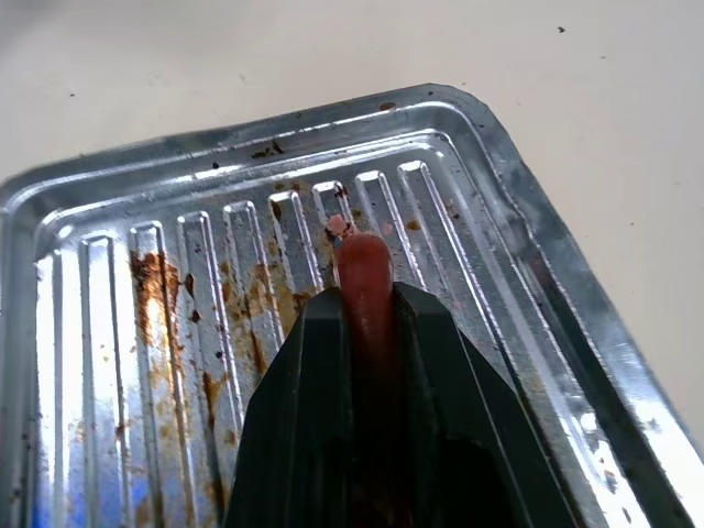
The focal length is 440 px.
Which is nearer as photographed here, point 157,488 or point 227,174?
point 157,488

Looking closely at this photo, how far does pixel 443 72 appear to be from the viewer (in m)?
0.161

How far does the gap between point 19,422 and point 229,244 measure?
0.066 metres

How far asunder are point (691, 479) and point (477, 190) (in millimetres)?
85

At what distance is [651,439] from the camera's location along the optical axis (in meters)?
0.092

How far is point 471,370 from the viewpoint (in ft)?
0.221

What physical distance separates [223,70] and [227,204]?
0.221 feet

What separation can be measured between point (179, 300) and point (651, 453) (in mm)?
118

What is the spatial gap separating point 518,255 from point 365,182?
50mm

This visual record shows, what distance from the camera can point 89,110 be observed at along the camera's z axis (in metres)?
0.159

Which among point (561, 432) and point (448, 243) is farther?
point (448, 243)

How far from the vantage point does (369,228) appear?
4.97 inches

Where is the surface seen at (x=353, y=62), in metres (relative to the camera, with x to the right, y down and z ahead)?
(0.003, -0.077, 0.166)

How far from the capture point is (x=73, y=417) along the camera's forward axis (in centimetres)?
10.6

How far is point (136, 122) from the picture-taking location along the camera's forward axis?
15.5 centimetres

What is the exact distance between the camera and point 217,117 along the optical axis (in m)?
0.155

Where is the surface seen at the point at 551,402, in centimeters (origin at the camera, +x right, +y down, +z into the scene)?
(4.9, 3.3, 10.1)

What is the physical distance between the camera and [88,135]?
154 millimetres

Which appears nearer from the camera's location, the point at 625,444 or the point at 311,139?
the point at 625,444

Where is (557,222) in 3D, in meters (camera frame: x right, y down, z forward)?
(0.058, -0.011, 0.117)

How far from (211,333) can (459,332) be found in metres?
0.068
